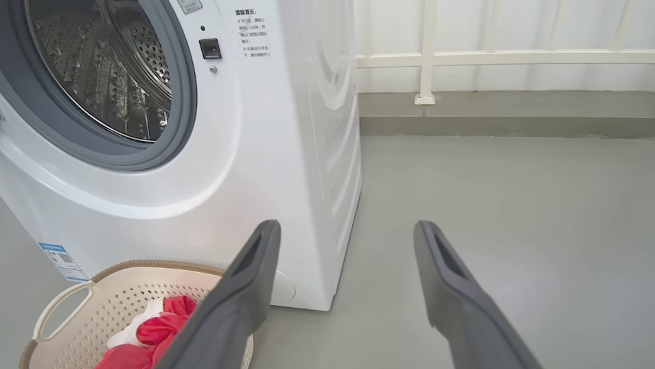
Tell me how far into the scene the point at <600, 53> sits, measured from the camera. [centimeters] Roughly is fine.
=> 116 centimeters
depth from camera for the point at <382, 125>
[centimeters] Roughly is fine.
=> 132 centimeters
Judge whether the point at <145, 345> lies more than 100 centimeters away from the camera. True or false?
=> false
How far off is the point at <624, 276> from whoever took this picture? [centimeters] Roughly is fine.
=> 65 centimeters
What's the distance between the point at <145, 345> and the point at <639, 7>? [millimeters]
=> 1744 millimeters
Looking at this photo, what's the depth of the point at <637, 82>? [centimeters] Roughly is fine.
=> 126 centimeters
